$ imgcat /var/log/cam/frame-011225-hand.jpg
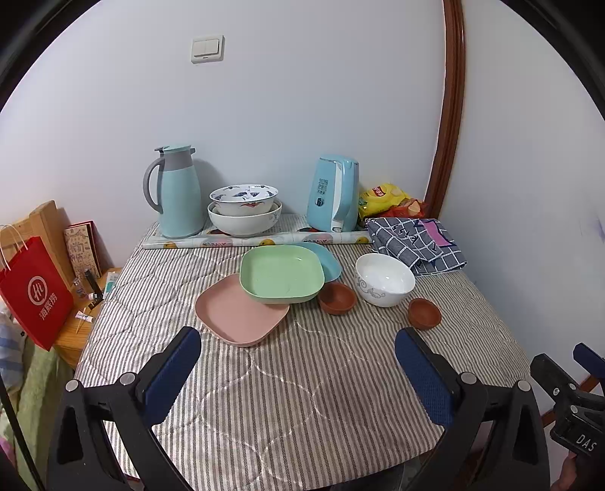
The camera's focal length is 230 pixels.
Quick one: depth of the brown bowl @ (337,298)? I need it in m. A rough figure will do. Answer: 0.43
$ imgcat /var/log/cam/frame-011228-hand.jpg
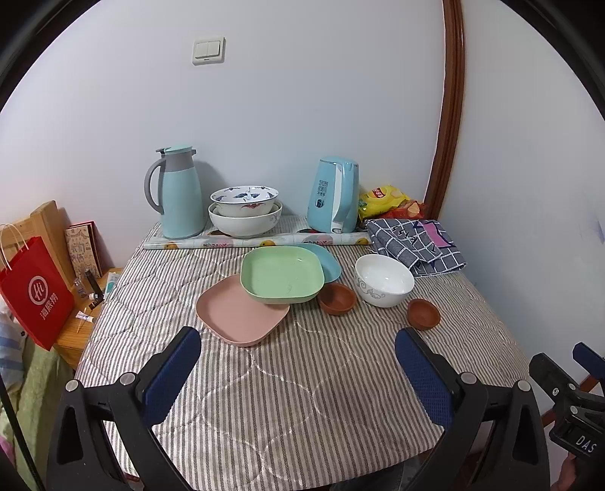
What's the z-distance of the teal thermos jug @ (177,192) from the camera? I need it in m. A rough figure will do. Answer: 0.51
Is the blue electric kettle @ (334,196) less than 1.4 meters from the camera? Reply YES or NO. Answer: YES
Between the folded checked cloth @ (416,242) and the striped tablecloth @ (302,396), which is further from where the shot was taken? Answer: folded checked cloth
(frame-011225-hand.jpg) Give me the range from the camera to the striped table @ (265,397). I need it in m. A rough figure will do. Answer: 0.27
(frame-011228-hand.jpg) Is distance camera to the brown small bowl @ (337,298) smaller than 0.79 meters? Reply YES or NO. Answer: YES
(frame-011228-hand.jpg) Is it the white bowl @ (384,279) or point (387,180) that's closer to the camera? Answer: white bowl @ (384,279)
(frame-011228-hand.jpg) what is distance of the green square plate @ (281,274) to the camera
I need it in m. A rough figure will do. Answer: 0.43
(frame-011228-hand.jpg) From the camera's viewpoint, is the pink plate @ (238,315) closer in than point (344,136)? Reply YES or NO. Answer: YES
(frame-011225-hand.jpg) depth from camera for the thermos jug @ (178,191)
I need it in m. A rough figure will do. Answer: 0.50
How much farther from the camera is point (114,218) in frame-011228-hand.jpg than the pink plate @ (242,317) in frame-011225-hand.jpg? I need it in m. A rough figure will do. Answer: 0.23
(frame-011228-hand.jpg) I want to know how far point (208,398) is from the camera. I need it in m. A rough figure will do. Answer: 0.26
